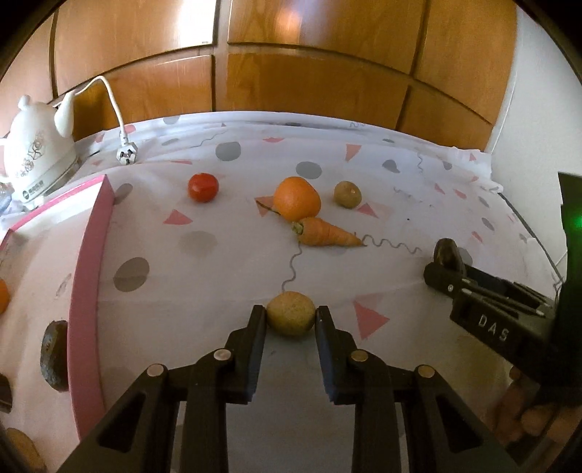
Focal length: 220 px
For the glossy red tomato at pixel (203, 186) versus the small round tan fruit at pixel (291, 311), closer to the camera is the small round tan fruit.
The 3D distance between the glossy red tomato at pixel (203, 186) and the small round tan fruit at pixel (291, 311) comes to 13 centimeters.
